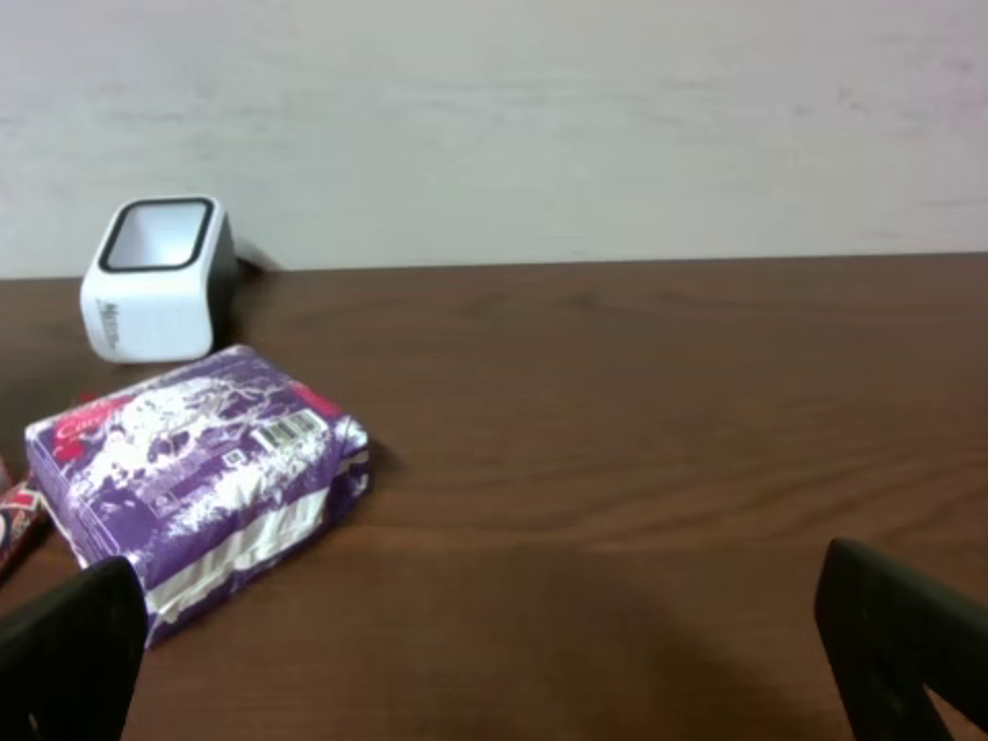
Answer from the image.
Q: Pushed sideways the long way to the frame's border, which border does the barcode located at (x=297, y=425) hit, right or left?
[A] left
[B] right
A: [B]
Q: Which direction, right or left, do you sweep the barcode to get it farther from the gripper, as the camera sees it?
[A] right
[B] left
A: [B]
